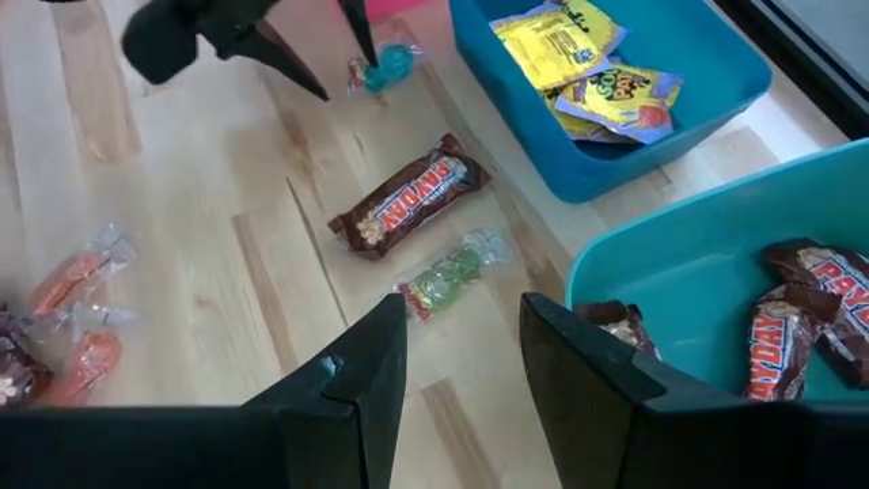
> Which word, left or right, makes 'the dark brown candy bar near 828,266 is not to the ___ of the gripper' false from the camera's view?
right
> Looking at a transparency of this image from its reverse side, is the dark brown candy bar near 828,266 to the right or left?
left
